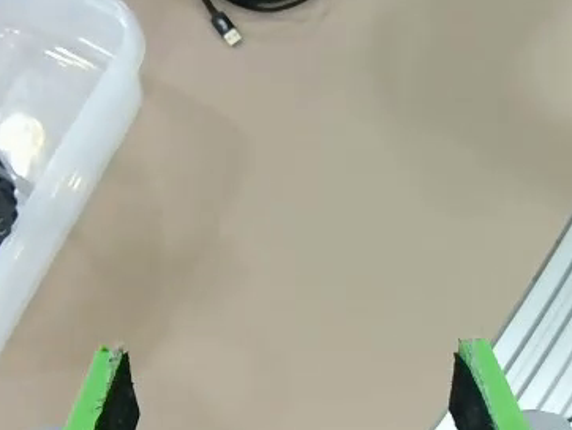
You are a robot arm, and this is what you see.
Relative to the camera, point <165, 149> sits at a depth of 477 millimetres.
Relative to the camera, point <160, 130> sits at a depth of 481 millimetres.
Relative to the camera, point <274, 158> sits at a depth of 477 millimetres.
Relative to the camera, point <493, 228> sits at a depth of 465 millimetres.
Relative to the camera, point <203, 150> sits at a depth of 478 millimetres.
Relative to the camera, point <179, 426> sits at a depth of 426 millimetres.
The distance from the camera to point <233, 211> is 466 millimetres.
